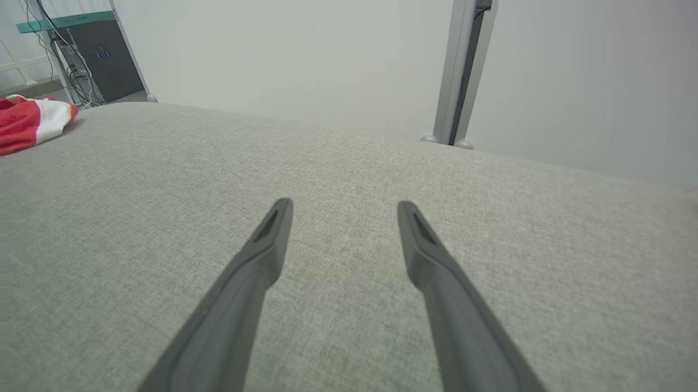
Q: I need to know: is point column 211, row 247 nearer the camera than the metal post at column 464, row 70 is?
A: yes
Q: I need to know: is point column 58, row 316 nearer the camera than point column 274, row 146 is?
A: yes
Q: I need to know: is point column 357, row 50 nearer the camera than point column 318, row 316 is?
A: no
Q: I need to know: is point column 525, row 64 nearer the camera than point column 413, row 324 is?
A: no
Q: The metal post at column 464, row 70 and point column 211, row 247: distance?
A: about 50 centimeters
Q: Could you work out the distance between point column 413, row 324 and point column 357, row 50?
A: about 54 centimeters
